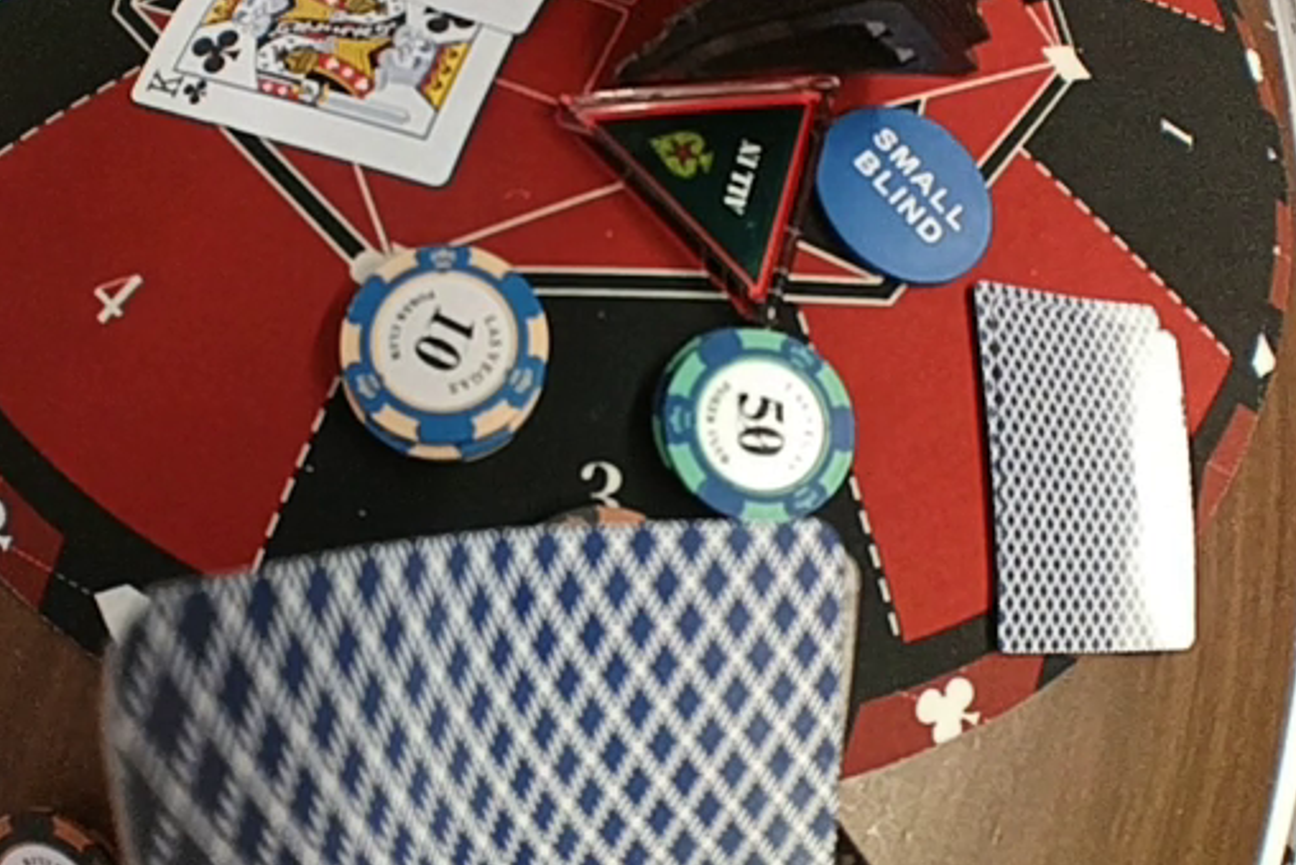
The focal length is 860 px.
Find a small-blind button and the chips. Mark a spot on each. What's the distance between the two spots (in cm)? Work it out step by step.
Small-blind button: at (904, 195), depth ≈ 19.6 cm
Chips: at (445, 353), depth ≈ 15.9 cm
Offset in the image plane ≈ 10.9 cm
Depth offset = 19.6 − 15.9 = 3.7 cm
Total distance = √(offset in the image plane² + depth offset²) = √(10.9² + 3.7²) = 11.5 cm
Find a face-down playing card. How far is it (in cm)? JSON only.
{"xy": [480, 776], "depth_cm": 5.0}
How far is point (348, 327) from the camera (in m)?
0.157
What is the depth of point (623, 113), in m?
0.188
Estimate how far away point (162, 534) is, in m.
0.155
